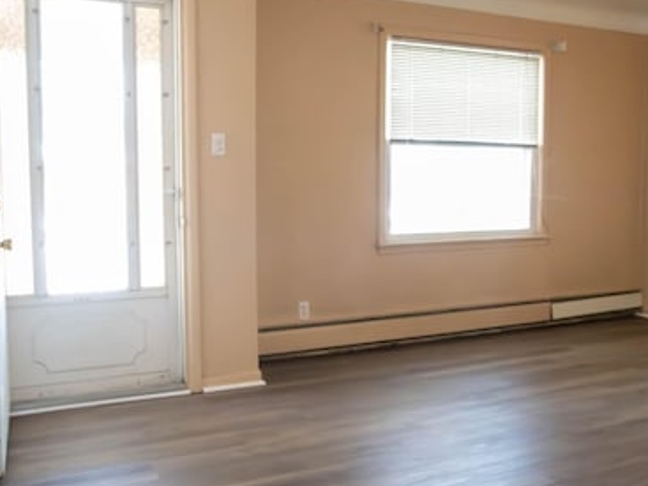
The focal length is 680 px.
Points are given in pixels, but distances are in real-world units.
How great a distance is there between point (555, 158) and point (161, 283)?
3453 mm

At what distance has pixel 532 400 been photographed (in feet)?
12.4

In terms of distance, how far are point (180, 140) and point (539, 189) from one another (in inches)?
123

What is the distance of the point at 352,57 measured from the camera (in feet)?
15.3

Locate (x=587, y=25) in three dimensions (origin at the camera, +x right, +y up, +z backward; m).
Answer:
(2.18, 1.80, -5.62)

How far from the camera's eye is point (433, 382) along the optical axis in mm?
4080

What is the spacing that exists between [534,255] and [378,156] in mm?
1677

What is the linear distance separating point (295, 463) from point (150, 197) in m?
1.71

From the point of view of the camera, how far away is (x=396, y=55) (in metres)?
4.83

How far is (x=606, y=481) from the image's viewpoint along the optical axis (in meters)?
2.78

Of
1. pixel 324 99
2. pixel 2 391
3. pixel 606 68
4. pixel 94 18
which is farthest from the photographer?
pixel 606 68

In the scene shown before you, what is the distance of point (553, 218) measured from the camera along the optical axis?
564 cm

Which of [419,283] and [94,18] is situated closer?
[94,18]

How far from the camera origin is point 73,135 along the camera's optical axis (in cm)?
356

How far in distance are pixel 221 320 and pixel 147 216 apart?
726 millimetres

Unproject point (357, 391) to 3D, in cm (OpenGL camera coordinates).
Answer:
(19, -85, -389)

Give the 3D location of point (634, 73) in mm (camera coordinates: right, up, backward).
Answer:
(2700, 1474, -5913)

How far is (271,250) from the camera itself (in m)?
4.50

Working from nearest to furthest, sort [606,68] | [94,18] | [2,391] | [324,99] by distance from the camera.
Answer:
1. [2,391]
2. [94,18]
3. [324,99]
4. [606,68]

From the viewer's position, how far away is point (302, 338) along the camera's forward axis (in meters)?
4.61

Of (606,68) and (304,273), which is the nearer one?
(304,273)

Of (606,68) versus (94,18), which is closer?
(94,18)

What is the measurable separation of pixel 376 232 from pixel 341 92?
39.8 inches
